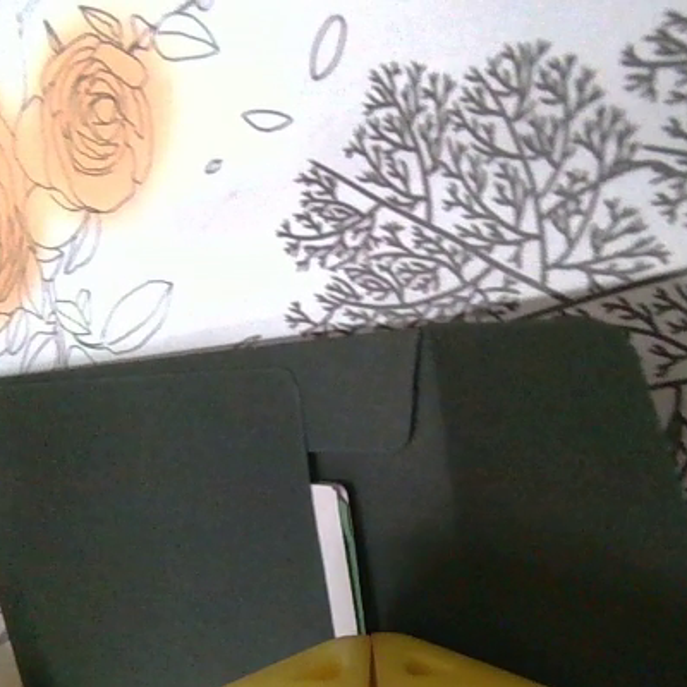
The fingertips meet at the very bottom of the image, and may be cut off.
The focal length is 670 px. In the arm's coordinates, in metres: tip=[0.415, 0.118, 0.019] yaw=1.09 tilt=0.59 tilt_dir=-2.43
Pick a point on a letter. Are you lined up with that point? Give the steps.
Letter: at (340, 548)
Spot straight below the gripper: (388, 650)
Error right in the picture ≈ -0.006 m
Error up in the picture ≈ 0.016 m
Picture right, in the arm's axes = (cos(yaw), sin(yaw)) = (cos(1.09), sin(1.09)) = (0.462, 0.887)
Picture up, in the arm's axes = (-sin(yaw), cos(yaw)) = (-0.887, 0.462)
Move = error right * picture right + error up * picture up = -0.006 * (0.462, 0.887) + 0.016 * (-0.887, 0.462) = (-0.017, 0.002) m
Target = tip + move = (0.415, 0.118) + (-0.017, 0.002) = (0.398, 0.120) m
Length of the move = sqrt((-0.017)^2 + 0.002^2) = 0.017 m
Lined up (within 0.02 m)? 0.017 < 0.02, so yes
